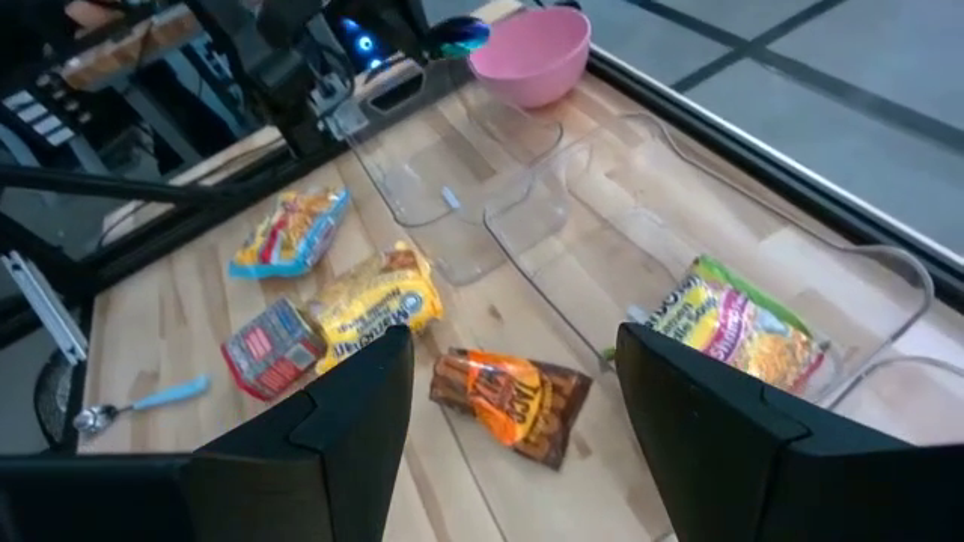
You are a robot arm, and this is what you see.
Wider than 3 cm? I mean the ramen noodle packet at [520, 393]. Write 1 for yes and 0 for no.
1
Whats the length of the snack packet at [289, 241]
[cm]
Approximately 13.0 cm.
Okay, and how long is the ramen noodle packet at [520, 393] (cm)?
Approximately 11.6 cm.
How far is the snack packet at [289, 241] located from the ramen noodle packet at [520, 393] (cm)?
Approximately 31.6 cm.
